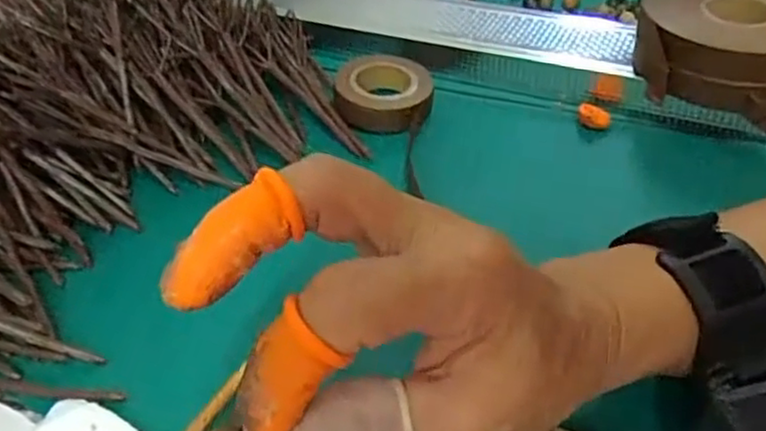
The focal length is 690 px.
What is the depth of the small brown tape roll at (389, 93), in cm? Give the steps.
Endpoints: (333, 90), (433, 90)
Actual span ≈ 6.5 cm
Apparent span = 433 − 333 = 100 px
Distance from the camera = focal length × actual span ÷ apparent span = 690 × 6.5 ÷ 100 = 44.9 cm
